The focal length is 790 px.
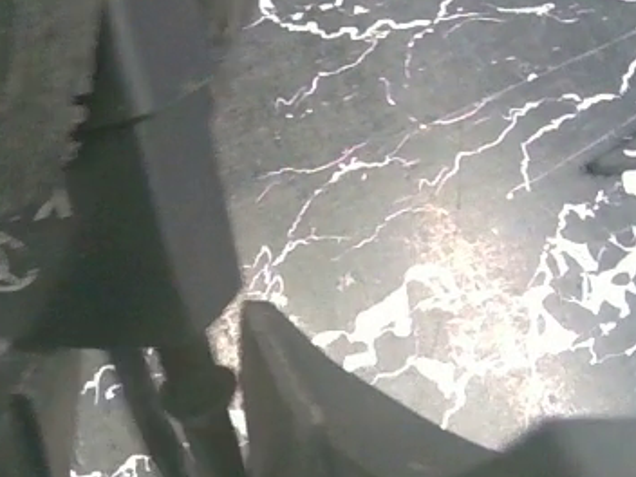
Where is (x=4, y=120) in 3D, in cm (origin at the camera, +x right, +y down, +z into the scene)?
(-3.2, -1.2, 7.5)

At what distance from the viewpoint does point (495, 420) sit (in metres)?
0.335

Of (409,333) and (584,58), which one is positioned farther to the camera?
(584,58)

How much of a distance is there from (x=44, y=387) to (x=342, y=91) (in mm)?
270

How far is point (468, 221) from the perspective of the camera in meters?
0.352

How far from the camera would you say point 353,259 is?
1.100 feet

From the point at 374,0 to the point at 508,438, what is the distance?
0.647 feet

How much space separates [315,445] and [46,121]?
0.042 m

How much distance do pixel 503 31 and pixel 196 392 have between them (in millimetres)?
300

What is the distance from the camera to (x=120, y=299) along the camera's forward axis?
96mm

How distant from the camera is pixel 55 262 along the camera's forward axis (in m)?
0.095

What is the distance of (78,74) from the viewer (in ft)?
0.247

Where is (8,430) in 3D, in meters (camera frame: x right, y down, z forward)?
(-0.034, 0.021, 0.083)

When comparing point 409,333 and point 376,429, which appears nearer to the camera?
point 376,429

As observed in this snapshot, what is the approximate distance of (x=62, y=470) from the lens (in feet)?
0.367

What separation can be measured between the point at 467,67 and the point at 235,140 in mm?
112

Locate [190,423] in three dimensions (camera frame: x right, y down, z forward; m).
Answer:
(-0.020, 0.029, 0.120)

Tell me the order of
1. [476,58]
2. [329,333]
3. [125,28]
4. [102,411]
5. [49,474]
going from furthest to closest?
1. [476,58]
2. [329,333]
3. [102,411]
4. [49,474]
5. [125,28]

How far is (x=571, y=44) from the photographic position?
0.384m

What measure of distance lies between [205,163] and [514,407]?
0.880 ft

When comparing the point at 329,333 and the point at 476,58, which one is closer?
the point at 329,333

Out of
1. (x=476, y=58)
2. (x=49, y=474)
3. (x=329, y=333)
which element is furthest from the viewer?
(x=476, y=58)

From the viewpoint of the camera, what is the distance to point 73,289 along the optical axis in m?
0.097
